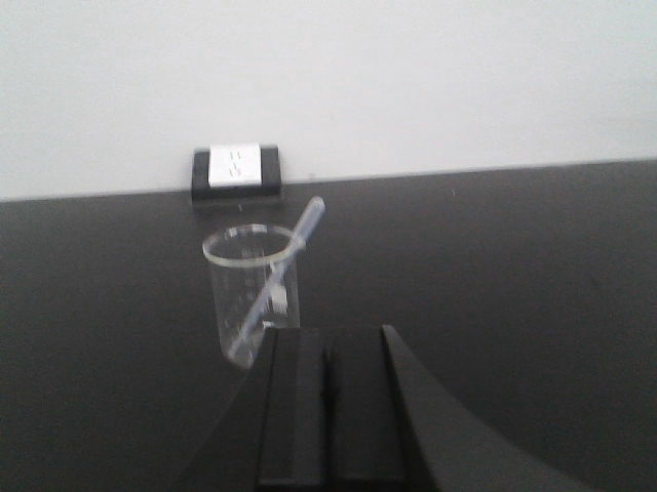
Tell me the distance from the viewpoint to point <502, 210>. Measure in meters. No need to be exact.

Roughly 0.72 m from the viewpoint.

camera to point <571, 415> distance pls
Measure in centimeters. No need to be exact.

Depth: 34 cm.

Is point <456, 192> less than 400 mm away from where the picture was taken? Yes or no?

no

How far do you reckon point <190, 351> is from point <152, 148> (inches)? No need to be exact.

I'd say 21 in.

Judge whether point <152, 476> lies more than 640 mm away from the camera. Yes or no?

no

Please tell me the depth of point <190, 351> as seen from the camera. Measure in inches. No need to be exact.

Its depth is about 17 in.

